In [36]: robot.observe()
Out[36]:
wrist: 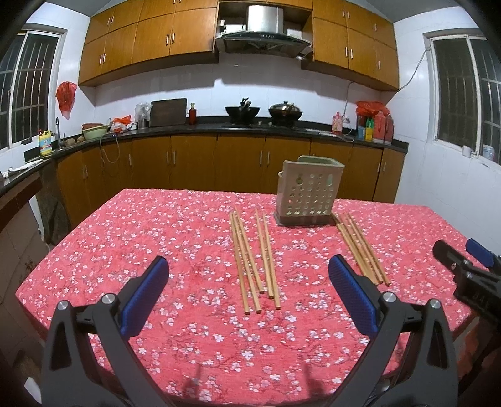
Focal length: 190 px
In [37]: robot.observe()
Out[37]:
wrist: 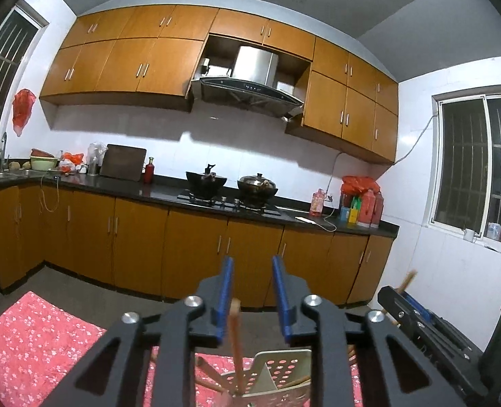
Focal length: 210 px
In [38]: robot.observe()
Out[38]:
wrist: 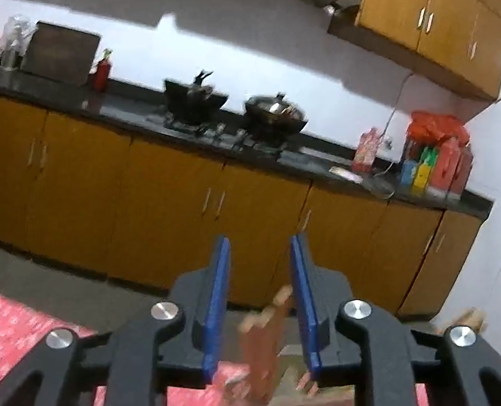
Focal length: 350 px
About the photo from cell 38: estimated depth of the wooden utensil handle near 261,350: 0.7 feet
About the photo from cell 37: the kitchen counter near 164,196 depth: 4.2 feet
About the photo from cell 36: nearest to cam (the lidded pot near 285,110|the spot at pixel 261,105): The lidded pot near 285,110
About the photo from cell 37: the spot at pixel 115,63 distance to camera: 3.8 feet
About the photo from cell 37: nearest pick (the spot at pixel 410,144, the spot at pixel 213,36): The spot at pixel 213,36
